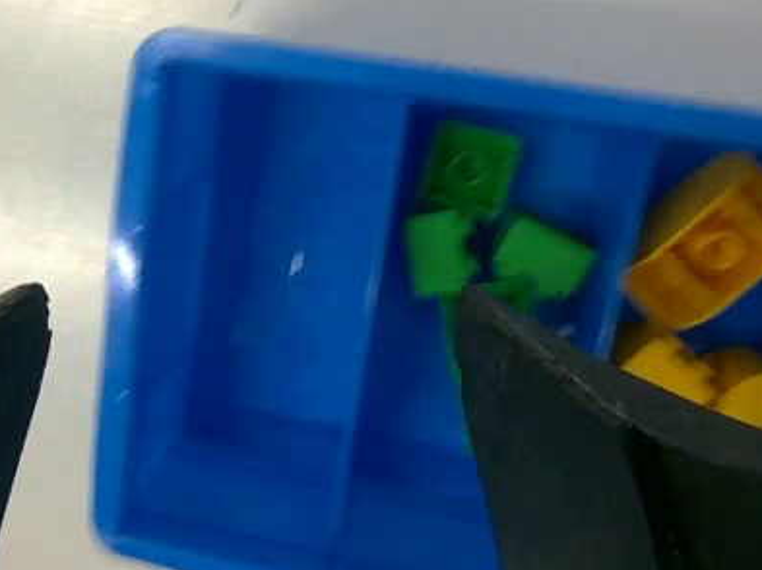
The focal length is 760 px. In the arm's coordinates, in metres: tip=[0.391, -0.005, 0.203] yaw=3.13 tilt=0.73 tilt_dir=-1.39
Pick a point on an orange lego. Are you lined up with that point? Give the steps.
Orange lego: pixel (731, 221)
Spot straight below the gripper: (340, 182)
Error right in the image: about 0.143 m
Error up in the image: about -0.006 m
Image right, in the arm's axes = (cos(yaw), sin(yaw)) = (cos(3.13), sin(3.13)) = (-1.000, 0.012)
Image up, in the arm's axes = (-sin(yaw), cos(yaw)) = (-0.012, -1.000)
Move = error right * image right + error up * image up = 0.143 * (-1.000, 0.012) + (-0.006) * (-0.012, -1.000) = (-0.143, 0.008) m
New position = tip + move = (0.391, -0.005) + (-0.143, 0.008) = (0.248, 0.003) m
Length of the move = sqrt((-0.143)^2 + 0.008^2) = 0.143 m
Lined up (within 0.02 m)? 0.143 >= 0.02, so no
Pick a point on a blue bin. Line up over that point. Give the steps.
Blue bin: pixel (284, 454)
Spot straight below the gripper: (340, 182)
Error right in the image: about -0.025 m
Error up in the image: about -0.128 m
Image right, in the arm's axes = (cos(yaw), sin(yaw)) = (cos(3.13), sin(3.13)) = (-1.000, 0.012)
Image up, in the arm's axes = (-sin(yaw), cos(yaw)) = (-0.012, -1.000)
Move = error right * image right + error up * image up = -0.025 * (-1.000, 0.012) + (-0.128) * (-0.012, -1.000) = (0.027, 0.128) m
New position = tip + move = (0.391, -0.005) + (0.027, 0.128) = (0.418, 0.123) m
Length of the move = sqrt(0.027^2 + 0.128^2) = 0.131 m
Lined up to begin with (within 0.02 m)? 0.131 >= 0.02, so no
